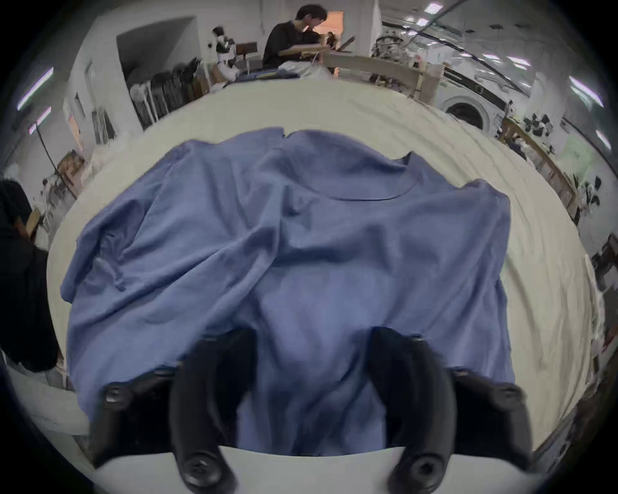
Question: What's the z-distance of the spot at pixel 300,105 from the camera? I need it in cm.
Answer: In this image, the depth of the spot at pixel 300,105 is roughly 27.1 centimetres.

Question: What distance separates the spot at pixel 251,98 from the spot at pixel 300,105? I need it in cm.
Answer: Straight-line distance, the spot at pixel 251,98 to the spot at pixel 300,105: 13.5 centimetres.

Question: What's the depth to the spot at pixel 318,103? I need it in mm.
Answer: The spot at pixel 318,103 lies at roughly 276 millimetres from the camera.

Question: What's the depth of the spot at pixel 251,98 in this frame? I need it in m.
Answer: The spot at pixel 251,98 sits 0.305 metres from the camera.

